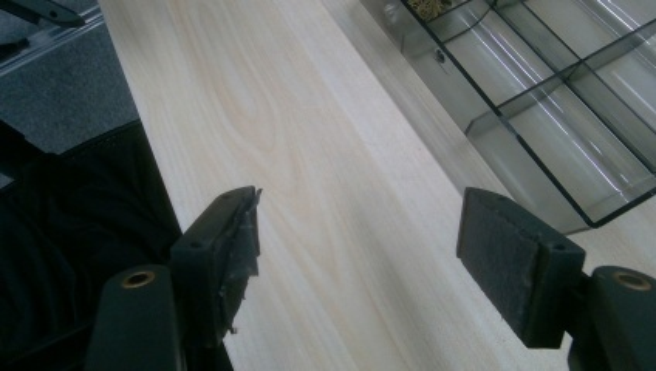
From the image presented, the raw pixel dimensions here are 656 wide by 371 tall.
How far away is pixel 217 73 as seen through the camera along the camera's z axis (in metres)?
0.212

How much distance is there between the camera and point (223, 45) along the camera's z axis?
0.718 ft

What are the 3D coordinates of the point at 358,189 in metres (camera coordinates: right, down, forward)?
(0.016, 0.002, 0.176)

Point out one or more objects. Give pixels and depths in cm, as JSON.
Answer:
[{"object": "box", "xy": [540, 99], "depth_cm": 17.8}]

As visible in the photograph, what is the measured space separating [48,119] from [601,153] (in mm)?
1317

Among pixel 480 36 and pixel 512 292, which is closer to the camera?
pixel 512 292

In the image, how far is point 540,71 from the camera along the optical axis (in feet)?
0.602

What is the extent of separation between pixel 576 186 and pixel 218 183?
0.603ft

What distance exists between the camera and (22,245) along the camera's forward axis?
0.846 feet

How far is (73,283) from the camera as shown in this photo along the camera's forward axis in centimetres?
25.1

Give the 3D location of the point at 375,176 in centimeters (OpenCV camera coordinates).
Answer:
(2.5, -0.4, 17.7)

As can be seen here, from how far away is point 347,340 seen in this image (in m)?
0.155

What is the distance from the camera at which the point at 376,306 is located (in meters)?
0.158

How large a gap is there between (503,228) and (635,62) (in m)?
0.175

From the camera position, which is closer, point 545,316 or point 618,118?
point 545,316

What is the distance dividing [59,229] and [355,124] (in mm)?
260

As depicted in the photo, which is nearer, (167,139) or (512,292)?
(512,292)

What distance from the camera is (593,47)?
0.605ft
